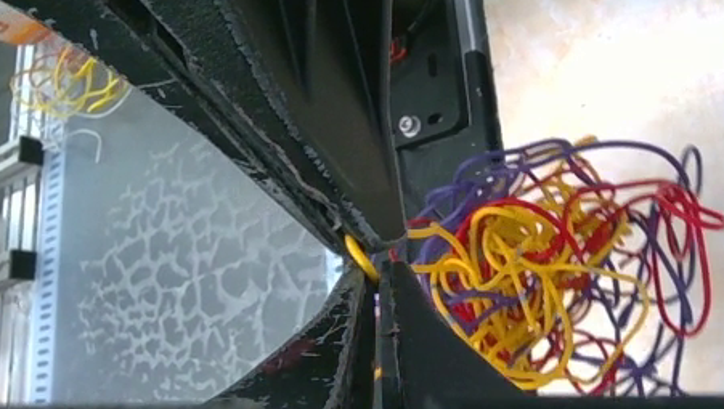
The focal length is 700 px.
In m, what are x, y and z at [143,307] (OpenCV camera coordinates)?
(-0.180, 0.084, 0.589)

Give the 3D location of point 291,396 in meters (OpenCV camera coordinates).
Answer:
(-0.008, 0.021, 0.078)

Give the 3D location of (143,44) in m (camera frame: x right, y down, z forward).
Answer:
(-0.035, -0.026, 0.113)

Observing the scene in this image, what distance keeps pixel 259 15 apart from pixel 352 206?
0.039m

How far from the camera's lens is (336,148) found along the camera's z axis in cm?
13.1

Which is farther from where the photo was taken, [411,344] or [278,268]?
[278,268]

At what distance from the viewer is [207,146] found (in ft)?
1.867

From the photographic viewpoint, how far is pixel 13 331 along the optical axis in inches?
28.72

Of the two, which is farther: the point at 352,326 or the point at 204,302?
the point at 204,302

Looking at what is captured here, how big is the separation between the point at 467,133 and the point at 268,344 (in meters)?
0.201

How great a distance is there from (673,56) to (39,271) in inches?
24.68

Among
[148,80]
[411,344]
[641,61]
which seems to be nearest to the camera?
[411,344]

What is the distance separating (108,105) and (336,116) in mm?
607

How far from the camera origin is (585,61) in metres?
0.372

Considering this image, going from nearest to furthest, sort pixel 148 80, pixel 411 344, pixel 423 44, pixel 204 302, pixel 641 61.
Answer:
pixel 411 344
pixel 148 80
pixel 641 61
pixel 423 44
pixel 204 302

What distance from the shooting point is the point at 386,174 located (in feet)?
0.472

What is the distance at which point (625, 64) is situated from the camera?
0.357 metres

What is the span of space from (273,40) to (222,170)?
0.439m

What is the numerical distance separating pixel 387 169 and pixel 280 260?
35.4 centimetres

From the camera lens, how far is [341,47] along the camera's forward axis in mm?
140

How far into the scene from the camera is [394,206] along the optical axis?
0.472 feet

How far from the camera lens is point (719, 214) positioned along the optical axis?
1.031 ft

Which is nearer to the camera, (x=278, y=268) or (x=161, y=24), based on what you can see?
(x=161, y=24)
